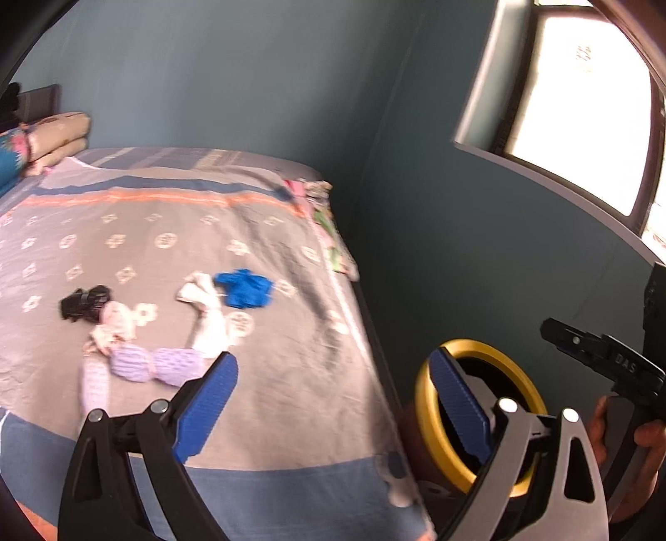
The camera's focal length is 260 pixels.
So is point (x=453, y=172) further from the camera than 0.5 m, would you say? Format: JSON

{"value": true}

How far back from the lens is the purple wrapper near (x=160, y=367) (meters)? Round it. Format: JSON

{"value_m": 0.25}

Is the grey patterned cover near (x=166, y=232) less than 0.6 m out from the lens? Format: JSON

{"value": true}

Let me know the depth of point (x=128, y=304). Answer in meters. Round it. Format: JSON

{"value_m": 0.32}

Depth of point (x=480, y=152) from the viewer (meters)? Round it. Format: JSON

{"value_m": 0.63}

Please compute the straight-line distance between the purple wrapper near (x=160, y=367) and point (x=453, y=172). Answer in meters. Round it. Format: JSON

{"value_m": 0.95}

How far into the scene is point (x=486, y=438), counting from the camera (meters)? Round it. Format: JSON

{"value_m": 0.06}

